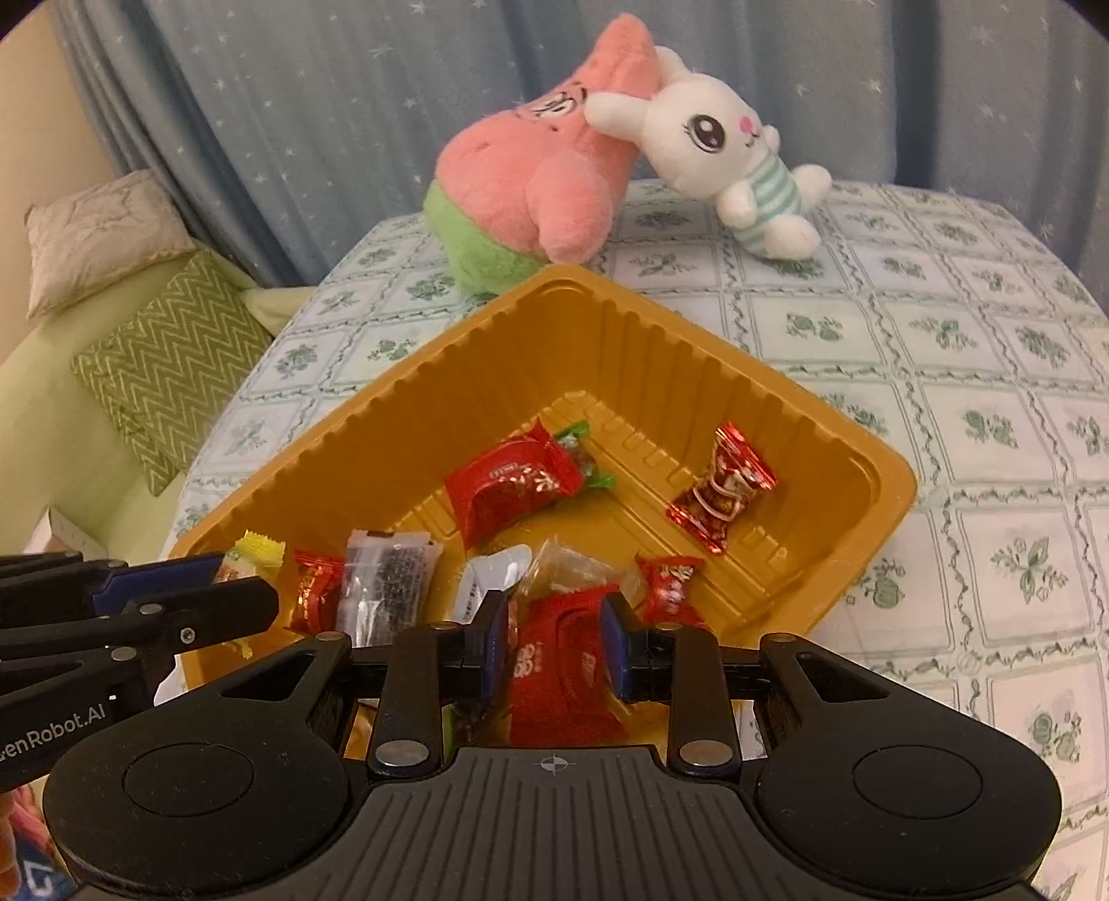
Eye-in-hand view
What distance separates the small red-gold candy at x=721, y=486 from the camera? about 8.3 inches
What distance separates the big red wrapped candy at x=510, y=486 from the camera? about 9.2 inches
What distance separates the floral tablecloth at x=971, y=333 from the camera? about 10.4 inches
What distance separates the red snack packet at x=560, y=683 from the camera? about 7.0 inches
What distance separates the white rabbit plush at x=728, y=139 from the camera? about 11.1 inches
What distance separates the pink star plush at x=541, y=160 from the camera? about 11.5 inches
